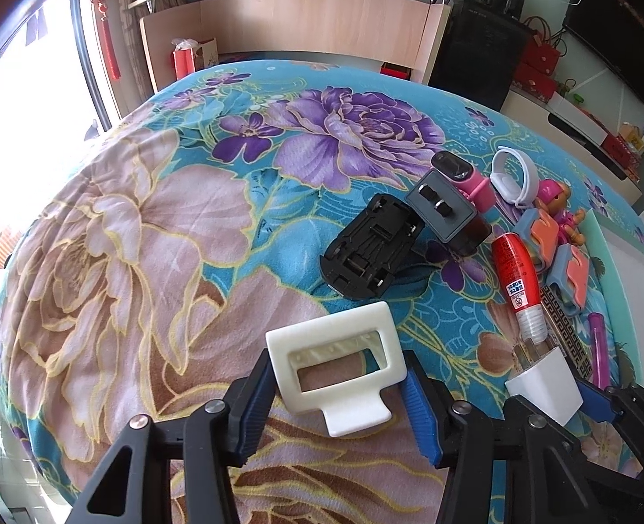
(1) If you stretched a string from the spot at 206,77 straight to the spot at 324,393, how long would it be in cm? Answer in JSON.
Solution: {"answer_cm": 45.2}
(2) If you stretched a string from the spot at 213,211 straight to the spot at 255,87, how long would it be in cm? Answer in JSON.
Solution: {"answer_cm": 23.2}
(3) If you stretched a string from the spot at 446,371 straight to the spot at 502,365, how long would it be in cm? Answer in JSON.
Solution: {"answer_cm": 4.1}
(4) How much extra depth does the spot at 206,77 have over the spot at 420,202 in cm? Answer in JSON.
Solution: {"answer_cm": 18.6}
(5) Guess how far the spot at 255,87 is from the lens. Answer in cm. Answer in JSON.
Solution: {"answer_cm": 29.5}
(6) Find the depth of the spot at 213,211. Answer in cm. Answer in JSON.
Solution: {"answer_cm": 17.1}
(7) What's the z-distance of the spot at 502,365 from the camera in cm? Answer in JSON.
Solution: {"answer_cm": 12.4}
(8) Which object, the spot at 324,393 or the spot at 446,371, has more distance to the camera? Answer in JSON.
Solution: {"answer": "spot at 446,371"}
